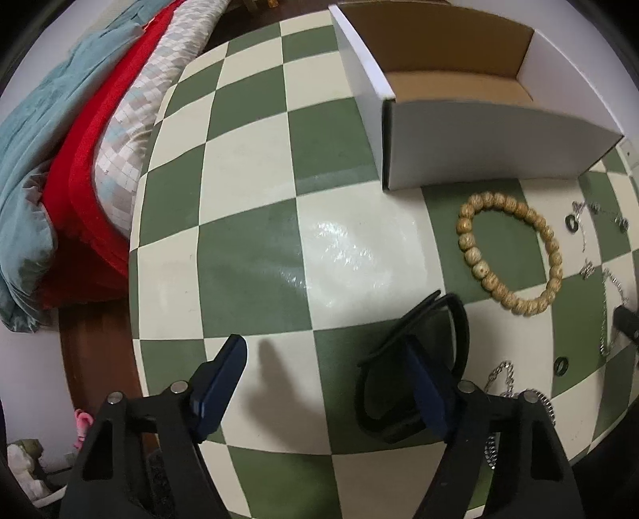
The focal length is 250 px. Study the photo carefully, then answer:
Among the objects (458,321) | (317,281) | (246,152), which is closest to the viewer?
(458,321)

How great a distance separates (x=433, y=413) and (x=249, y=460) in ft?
0.423

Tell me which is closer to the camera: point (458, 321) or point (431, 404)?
point (431, 404)

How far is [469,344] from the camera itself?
0.109 metres

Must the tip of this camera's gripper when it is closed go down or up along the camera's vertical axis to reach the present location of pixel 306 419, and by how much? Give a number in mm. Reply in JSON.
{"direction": "down", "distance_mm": 50}

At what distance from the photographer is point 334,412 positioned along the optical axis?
0.119 metres

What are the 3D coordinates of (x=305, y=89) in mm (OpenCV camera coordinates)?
(-13, -145, 156)

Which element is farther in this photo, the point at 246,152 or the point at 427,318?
the point at 246,152

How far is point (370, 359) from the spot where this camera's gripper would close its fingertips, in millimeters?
32

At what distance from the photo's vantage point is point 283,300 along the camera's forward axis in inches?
5.27

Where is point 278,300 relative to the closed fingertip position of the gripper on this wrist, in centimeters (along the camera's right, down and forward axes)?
(-2.4, -1.8, 0.4)

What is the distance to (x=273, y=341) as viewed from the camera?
132 mm

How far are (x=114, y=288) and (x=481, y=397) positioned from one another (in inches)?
24.25

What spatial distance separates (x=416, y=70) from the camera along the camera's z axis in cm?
13.7

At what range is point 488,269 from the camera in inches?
4.19

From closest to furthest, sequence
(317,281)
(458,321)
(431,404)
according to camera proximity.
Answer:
(431,404) < (458,321) < (317,281)

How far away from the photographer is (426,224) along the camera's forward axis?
0.124 meters

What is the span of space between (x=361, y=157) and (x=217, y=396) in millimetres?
145

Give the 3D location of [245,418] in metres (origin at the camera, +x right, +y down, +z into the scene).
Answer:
(-0.047, 0.092, 0.128)

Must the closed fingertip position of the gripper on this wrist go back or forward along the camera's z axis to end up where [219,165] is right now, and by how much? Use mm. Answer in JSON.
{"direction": "forward", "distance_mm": 29}

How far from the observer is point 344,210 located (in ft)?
0.440

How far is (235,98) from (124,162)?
0.533 ft

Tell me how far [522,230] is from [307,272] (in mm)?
134

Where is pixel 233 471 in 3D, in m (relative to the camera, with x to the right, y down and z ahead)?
(-0.063, 0.144, 0.123)

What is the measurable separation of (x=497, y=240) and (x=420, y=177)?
58 mm

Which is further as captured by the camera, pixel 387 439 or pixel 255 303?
pixel 255 303

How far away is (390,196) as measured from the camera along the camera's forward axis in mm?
130
